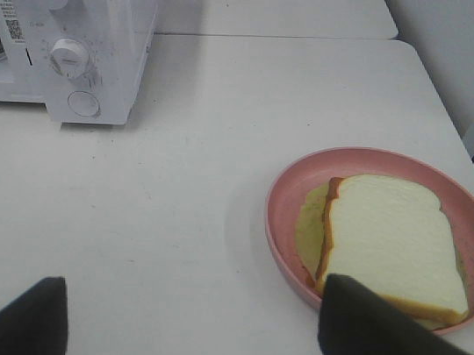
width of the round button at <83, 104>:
1.4 in
